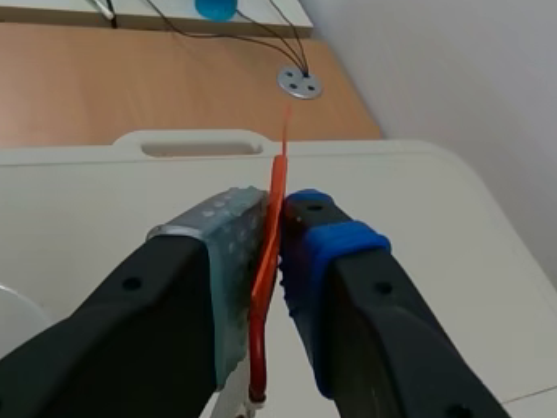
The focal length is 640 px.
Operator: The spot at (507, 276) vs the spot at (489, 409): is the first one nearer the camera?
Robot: Nope.
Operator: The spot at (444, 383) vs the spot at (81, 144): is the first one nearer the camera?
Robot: Yep.
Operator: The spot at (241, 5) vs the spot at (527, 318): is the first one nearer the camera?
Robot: Nope.
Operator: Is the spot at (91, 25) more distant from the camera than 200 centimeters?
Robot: Nope.
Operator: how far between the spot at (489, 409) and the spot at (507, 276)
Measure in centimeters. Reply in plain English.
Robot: The Euclidean distance from the spot at (489, 409) to the spot at (507, 276) measures 50.6 centimeters.
